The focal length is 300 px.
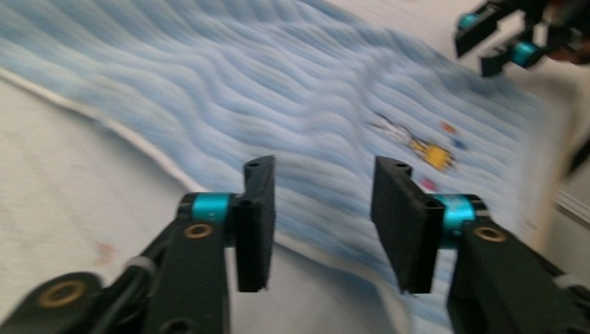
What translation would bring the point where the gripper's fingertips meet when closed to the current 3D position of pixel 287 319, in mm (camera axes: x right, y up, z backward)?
(-13, -56, -13)

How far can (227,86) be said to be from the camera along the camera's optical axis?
0.22 metres

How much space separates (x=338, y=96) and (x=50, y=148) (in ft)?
0.61

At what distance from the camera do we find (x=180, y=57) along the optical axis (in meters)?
0.23

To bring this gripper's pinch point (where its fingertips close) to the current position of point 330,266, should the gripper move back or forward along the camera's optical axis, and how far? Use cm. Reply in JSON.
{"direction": "forward", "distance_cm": 2.9}

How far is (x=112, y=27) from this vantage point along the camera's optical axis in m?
0.23

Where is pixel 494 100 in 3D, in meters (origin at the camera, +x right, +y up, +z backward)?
(0.175, 0.058, -0.263)

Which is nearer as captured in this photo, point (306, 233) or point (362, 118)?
point (306, 233)

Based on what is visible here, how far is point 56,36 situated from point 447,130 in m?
0.30

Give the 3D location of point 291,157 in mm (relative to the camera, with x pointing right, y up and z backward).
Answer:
(-2, 6, -184)

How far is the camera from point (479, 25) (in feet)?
0.84

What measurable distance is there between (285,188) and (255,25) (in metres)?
0.19

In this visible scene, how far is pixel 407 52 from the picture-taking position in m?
0.29

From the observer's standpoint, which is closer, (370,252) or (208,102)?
(370,252)

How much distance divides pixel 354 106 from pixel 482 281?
182 millimetres

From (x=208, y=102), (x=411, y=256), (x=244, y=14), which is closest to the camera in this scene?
(x=411, y=256)

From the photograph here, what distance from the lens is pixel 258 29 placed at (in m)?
0.28

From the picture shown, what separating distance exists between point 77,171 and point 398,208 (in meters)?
0.16

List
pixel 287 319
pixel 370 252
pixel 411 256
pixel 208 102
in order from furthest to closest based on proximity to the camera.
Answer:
pixel 208 102, pixel 370 252, pixel 287 319, pixel 411 256

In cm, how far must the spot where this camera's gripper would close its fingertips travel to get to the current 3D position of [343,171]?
7.2

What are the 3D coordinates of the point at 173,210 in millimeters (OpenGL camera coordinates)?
(-61, -22, -150)

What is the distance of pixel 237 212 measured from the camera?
75 millimetres

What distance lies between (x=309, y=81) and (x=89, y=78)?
0.510 feet

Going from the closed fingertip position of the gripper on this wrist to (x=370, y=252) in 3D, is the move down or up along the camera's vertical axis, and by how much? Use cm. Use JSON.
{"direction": "down", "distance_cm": 3.4}

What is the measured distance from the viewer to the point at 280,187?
0.17 m

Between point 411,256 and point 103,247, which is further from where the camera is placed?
point 103,247

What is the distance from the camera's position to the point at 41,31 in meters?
0.22
